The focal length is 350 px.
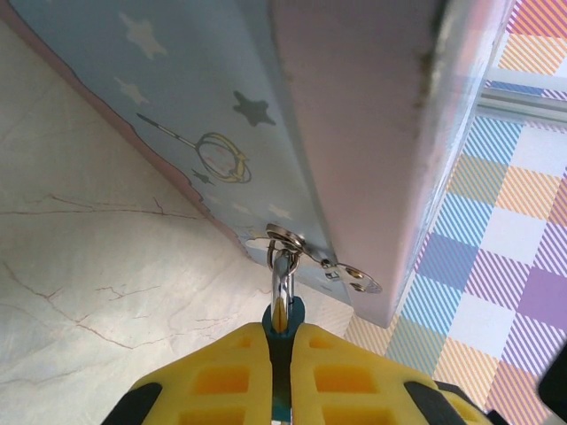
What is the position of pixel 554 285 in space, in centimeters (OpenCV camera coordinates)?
(48.3, 12.6, 60.3)

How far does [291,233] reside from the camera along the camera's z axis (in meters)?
0.096

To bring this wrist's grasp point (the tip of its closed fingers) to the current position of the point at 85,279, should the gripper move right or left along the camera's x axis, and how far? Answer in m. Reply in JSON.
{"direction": "left", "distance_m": 0.054}

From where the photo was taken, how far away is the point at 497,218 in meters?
0.658

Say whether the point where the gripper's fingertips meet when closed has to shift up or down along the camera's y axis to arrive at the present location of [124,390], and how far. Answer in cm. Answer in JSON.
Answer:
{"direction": "down", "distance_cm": 3.0}

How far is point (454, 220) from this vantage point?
2.236 ft

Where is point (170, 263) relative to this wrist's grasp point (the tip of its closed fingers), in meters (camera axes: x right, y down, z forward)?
(-0.040, -0.017, 0.033)

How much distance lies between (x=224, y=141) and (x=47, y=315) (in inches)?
2.67

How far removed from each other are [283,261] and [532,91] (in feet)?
2.552

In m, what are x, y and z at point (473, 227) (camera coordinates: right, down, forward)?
(0.377, 0.026, 0.668)

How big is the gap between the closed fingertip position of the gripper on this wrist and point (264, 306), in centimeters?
13.4

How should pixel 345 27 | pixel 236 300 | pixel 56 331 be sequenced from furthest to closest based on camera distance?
pixel 236 300, pixel 56 331, pixel 345 27

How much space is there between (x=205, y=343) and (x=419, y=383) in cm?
12.9

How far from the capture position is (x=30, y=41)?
0.064 meters

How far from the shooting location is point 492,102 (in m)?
0.691

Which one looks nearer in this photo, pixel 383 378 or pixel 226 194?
pixel 383 378

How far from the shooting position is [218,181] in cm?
8.8

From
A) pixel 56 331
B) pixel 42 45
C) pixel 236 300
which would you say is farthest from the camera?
pixel 236 300

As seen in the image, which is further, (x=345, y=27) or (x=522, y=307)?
(x=522, y=307)

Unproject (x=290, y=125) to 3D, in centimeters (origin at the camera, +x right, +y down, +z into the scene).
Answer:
(0.2, -1.3, 5.1)

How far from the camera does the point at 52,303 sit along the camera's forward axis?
3.50 inches

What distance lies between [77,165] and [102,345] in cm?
6.1

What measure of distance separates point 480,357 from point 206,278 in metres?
0.642

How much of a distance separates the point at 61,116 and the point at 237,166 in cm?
4.1

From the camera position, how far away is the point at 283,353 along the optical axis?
84mm

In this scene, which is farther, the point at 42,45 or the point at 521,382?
the point at 521,382

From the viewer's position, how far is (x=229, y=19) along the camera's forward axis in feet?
0.126
